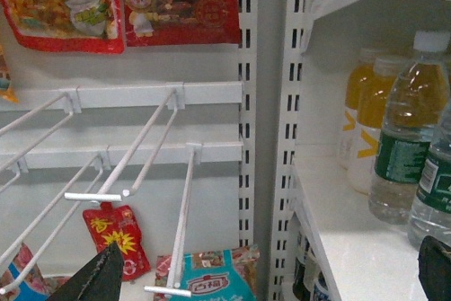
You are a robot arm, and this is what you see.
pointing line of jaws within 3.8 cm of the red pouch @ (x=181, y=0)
no

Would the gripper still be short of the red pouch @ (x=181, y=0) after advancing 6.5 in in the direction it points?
yes

